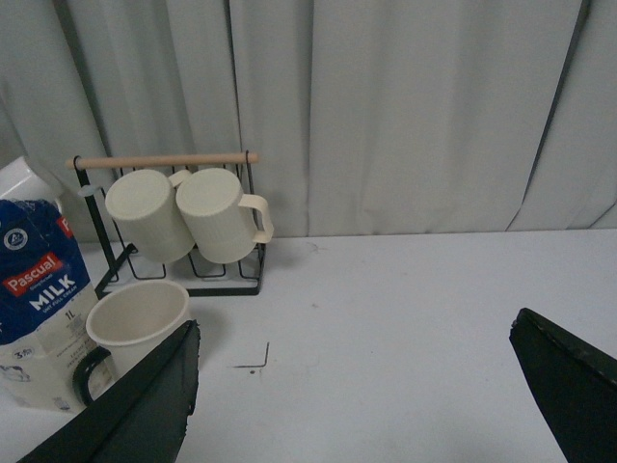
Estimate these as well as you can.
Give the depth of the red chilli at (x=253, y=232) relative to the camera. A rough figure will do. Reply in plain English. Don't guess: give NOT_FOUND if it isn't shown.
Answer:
NOT_FOUND
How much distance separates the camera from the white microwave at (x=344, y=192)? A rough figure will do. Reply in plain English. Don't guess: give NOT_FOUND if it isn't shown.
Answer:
NOT_FOUND
